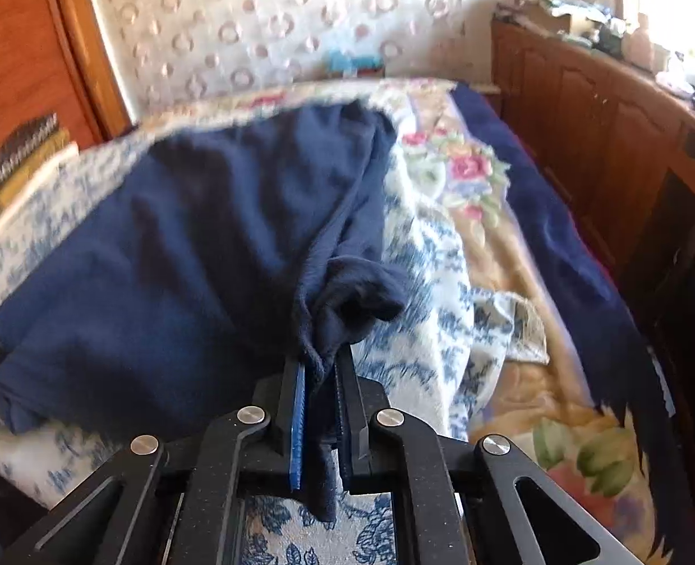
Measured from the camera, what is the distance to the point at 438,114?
0.978 metres

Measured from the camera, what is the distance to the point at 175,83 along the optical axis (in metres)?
1.755

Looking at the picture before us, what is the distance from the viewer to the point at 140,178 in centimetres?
28.3

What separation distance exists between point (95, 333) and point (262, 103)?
1.255m

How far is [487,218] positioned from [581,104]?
0.916 m

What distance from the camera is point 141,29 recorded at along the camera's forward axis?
56.23 inches

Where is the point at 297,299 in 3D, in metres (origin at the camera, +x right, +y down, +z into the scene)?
(-0.016, 0.006, 0.111)

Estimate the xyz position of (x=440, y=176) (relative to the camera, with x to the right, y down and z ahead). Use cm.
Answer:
(21.0, -23.3, 72.6)

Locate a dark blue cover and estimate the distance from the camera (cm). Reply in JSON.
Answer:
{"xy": [551, 224], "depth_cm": 57.6}

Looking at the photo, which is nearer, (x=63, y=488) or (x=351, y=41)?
(x=63, y=488)

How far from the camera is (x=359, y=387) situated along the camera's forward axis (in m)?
0.090

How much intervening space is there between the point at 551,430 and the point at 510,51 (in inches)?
74.36

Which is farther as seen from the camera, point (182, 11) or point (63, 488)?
point (182, 11)

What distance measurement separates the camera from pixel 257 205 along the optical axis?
191 millimetres

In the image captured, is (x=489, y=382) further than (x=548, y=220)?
No

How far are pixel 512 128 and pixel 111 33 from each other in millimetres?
2580

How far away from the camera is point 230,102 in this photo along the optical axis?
1.246 meters

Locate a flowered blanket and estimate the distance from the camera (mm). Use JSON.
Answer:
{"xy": [472, 185], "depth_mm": 694}

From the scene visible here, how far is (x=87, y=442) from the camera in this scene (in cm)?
12.9
